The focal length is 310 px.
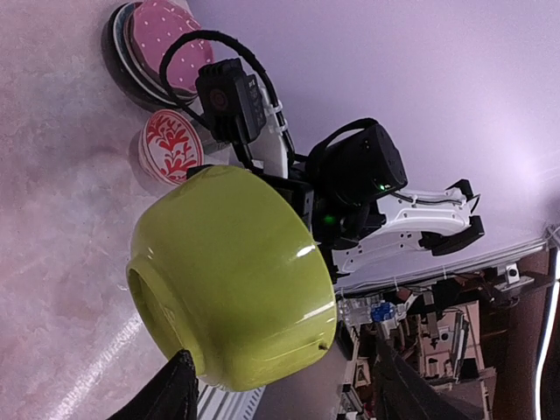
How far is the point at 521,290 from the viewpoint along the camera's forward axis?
64.4 centimetres

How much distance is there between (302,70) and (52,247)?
25.56 inches

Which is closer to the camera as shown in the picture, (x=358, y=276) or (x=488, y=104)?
(x=488, y=104)

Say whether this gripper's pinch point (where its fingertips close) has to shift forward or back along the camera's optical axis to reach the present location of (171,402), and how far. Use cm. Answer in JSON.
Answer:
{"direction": "back", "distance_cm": 2.3}

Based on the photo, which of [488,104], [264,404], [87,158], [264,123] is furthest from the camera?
[488,104]

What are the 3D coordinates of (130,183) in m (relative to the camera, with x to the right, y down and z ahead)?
(-0.205, -0.037, 0.388)

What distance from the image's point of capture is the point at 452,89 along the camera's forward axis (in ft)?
2.002

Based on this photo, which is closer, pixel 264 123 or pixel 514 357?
pixel 264 123

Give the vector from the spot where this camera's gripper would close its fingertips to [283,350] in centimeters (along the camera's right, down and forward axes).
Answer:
(0.0, 0.9, 3.0)

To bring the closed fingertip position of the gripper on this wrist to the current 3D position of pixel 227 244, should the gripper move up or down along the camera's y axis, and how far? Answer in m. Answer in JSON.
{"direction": "up", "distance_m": 0.037}

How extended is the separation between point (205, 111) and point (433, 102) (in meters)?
0.638

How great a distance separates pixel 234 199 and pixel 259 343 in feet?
0.201

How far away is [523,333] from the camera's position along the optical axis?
267.4 cm

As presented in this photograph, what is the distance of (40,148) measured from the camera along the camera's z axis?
0.271 meters

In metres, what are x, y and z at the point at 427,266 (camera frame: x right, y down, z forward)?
(0.428, 0.163, 0.825)

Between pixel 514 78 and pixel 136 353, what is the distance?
908 millimetres

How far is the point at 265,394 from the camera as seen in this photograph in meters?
0.515

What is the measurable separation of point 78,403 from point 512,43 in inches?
39.44

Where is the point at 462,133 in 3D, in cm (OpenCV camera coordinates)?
(44.1, -18.7, 64.6)

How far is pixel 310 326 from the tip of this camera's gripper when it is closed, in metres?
0.034

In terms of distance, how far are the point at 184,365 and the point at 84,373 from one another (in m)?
0.276

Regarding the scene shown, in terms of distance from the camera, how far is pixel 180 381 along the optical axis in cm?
7.9

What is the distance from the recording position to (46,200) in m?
0.269

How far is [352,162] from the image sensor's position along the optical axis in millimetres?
262

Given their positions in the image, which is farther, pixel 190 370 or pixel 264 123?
pixel 264 123

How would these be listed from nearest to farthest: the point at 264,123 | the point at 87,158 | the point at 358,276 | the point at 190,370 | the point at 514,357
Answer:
the point at 190,370 → the point at 264,123 → the point at 87,158 → the point at 358,276 → the point at 514,357

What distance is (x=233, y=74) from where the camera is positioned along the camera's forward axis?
165 mm
